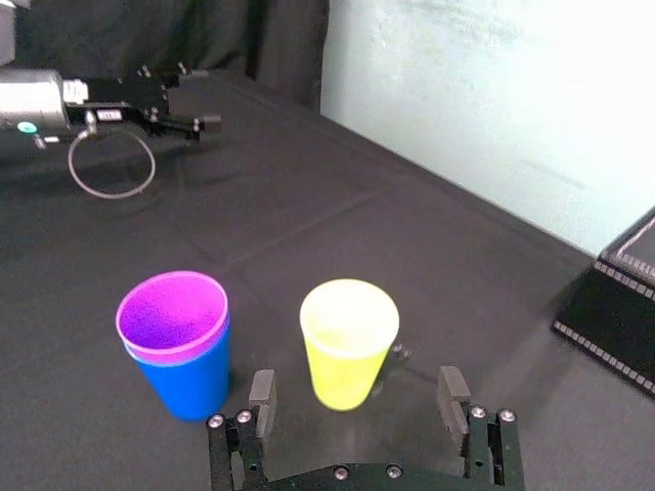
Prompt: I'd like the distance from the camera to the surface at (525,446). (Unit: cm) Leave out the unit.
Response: 28.9

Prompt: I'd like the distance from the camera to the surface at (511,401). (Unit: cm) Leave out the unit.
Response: 31.5

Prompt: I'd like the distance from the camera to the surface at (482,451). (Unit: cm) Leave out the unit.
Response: 14.2

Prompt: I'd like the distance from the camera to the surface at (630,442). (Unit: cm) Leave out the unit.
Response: 29.6

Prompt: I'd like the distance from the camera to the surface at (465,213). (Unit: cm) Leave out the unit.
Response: 51.5

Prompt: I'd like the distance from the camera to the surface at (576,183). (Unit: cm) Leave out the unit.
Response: 69.3

